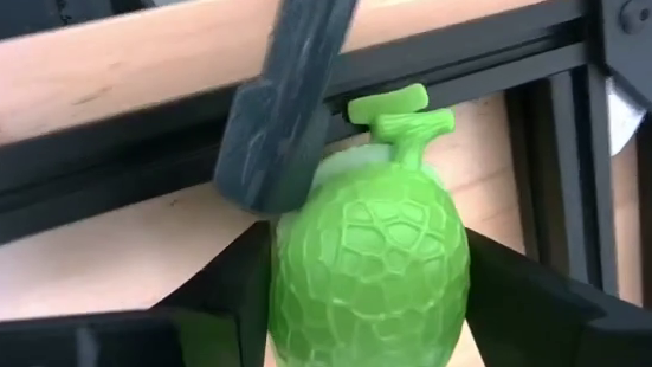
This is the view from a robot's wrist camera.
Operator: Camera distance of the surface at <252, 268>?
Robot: Roughly 7.9 cm.
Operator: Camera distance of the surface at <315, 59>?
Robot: Roughly 8.1 cm.
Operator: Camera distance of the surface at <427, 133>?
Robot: Roughly 9.7 cm.
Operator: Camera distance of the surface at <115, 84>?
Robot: Roughly 10.2 cm.
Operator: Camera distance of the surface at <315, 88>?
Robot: Roughly 8.3 cm.
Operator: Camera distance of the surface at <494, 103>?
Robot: Roughly 13.1 cm.
